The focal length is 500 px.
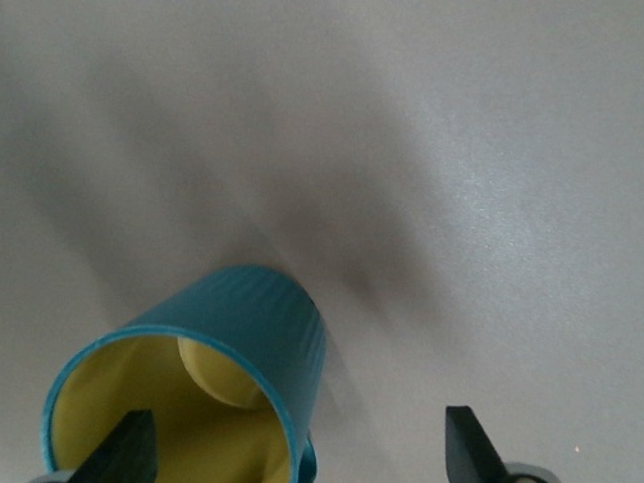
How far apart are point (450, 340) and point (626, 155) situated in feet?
0.359

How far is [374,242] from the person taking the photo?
8.82 inches

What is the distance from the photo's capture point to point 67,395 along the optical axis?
0.167 meters

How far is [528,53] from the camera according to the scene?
0.203 metres

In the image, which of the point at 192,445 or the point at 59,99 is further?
the point at 59,99

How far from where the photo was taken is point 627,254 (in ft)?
0.690

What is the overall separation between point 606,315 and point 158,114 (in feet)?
0.725

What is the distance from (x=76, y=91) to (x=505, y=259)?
0.211m

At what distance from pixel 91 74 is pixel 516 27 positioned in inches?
7.46

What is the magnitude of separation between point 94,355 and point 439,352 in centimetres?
14.5

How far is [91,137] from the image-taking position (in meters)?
0.233

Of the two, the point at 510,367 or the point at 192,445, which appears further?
the point at 510,367

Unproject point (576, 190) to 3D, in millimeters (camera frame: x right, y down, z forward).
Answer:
(109, -22, 209)

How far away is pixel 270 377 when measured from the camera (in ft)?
0.502

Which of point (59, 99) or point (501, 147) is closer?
point (501, 147)

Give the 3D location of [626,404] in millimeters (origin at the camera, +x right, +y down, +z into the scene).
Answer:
(138, 74, 220)

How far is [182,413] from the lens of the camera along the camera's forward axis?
8.50 inches

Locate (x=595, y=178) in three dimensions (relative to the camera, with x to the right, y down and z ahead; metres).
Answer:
(0.117, -0.027, 0.207)

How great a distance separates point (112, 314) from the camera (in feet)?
0.807

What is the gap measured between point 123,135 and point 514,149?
0.176m

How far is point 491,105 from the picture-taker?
208 mm
